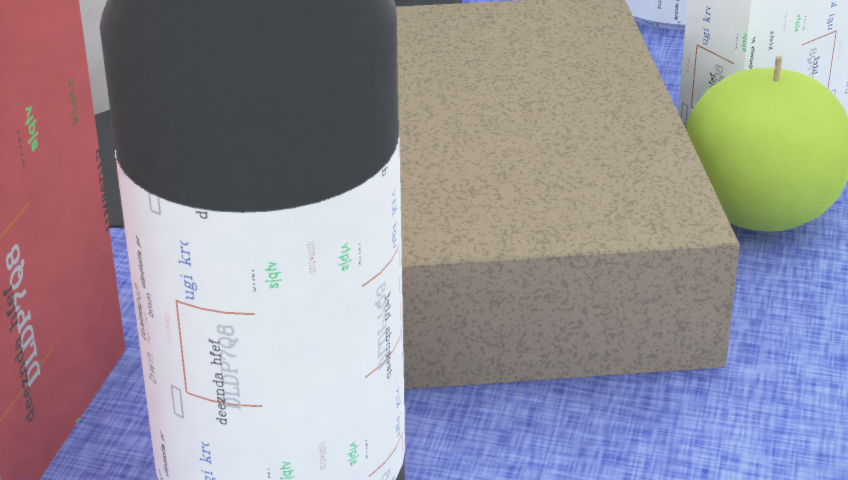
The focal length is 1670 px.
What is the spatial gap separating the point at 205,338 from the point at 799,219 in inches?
11.86

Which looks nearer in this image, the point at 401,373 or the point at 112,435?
the point at 401,373

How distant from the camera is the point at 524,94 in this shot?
2.172 ft

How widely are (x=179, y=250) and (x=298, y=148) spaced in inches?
1.77

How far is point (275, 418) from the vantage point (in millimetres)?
454

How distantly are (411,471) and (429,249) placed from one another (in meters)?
0.076

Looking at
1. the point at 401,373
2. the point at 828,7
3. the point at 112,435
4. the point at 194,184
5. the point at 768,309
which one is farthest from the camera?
the point at 828,7

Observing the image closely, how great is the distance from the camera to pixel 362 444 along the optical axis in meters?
0.473

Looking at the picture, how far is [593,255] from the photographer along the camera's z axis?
569 millimetres

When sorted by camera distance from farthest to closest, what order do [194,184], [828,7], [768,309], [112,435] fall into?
1. [828,7]
2. [768,309]
3. [112,435]
4. [194,184]

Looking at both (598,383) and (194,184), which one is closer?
(194,184)

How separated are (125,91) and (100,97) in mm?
356

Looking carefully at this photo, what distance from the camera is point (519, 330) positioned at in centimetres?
58.4

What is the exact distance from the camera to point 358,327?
17.72 inches

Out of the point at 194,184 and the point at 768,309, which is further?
the point at 768,309

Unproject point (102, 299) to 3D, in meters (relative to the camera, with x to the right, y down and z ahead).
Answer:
(-0.114, 0.021, 0.589)

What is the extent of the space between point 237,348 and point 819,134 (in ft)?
0.965

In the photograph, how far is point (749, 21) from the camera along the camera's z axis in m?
0.680

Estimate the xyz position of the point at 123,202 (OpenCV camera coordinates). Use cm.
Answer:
(-8.0, -1.0, 44.3)

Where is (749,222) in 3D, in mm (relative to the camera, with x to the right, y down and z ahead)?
(129, -7, 661)

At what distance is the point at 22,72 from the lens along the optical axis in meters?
0.506

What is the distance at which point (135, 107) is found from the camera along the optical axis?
16.24 inches

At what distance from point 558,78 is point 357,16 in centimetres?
27.5
